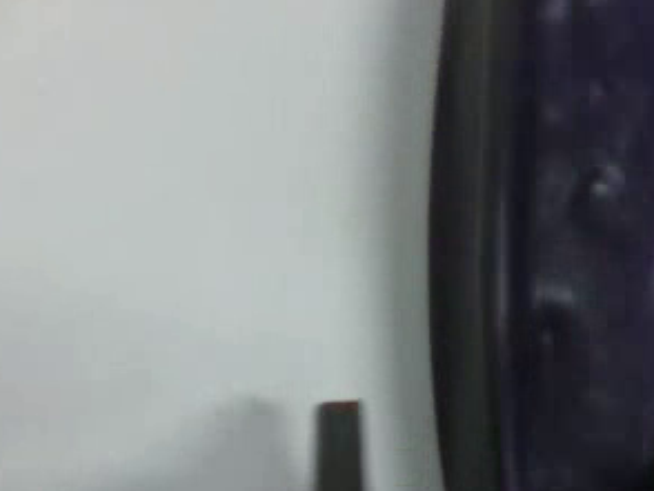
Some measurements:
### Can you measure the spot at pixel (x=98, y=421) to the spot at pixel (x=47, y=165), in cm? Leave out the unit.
4.4

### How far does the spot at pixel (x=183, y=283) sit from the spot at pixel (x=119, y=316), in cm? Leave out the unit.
1.2

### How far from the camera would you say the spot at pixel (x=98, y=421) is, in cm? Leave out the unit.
22.1

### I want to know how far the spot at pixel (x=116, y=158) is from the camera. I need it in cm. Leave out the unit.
23.0

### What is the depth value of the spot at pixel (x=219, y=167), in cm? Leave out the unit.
23.2

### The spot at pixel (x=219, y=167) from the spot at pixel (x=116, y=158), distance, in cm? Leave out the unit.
1.7

